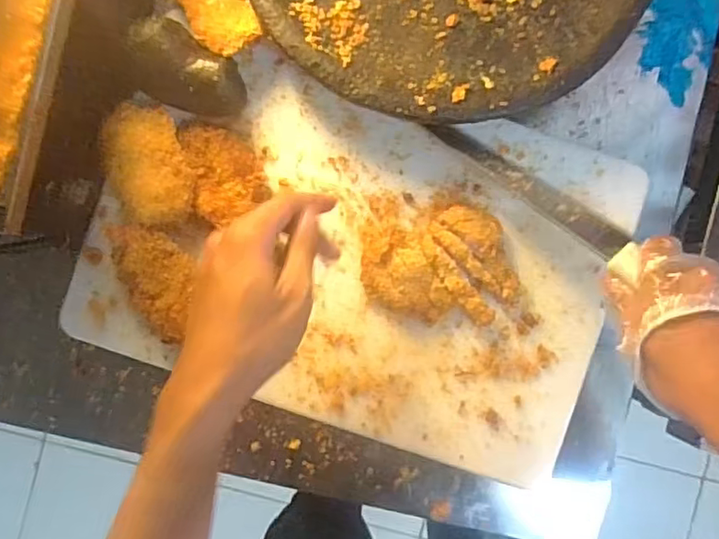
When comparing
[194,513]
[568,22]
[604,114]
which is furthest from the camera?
[604,114]

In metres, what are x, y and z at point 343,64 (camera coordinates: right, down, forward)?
(-0.012, -0.158, 0.459)

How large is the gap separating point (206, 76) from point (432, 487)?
0.398 meters

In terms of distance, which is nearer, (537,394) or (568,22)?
(568,22)

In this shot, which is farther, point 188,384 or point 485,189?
point 485,189

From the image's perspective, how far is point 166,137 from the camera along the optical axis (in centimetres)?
48.0

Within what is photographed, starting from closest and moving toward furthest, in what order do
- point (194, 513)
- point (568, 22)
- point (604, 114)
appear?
point (194, 513)
point (568, 22)
point (604, 114)

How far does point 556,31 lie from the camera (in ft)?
1.506

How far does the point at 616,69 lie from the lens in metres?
0.515

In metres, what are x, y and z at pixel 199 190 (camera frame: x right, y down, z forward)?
(-0.132, -0.065, 0.491)

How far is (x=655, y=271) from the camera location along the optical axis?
1.292 ft

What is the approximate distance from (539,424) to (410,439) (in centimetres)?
11.3

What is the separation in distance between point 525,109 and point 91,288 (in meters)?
0.390

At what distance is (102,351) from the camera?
0.537 meters

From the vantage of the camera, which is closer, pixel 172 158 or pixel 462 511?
pixel 172 158

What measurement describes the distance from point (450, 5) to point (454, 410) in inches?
13.35

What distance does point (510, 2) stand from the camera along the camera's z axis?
47.7 centimetres

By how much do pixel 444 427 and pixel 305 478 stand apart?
13.4 centimetres

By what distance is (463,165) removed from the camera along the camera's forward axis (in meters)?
0.517

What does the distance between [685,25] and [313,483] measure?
524 mm

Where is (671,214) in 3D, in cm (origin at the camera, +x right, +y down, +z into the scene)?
(27.3, -4.8, 51.9)

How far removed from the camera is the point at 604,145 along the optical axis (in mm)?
514

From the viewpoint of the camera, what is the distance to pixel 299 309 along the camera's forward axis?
345mm
